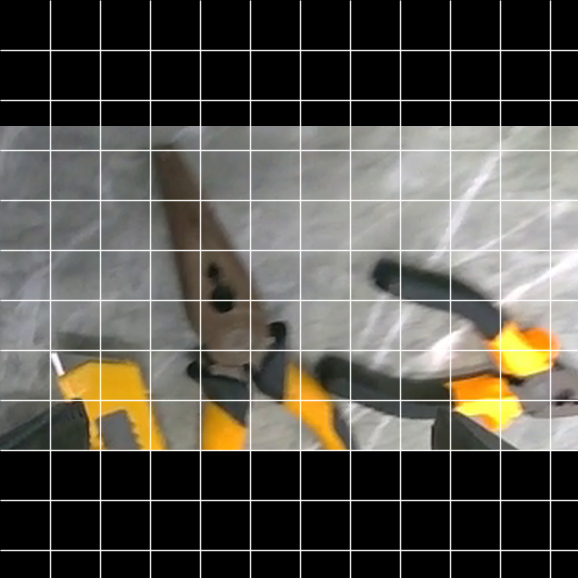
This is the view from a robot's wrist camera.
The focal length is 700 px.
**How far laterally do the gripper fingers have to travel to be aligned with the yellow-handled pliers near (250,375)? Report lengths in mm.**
6 mm to the left

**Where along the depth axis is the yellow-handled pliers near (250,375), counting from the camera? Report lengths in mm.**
220 mm

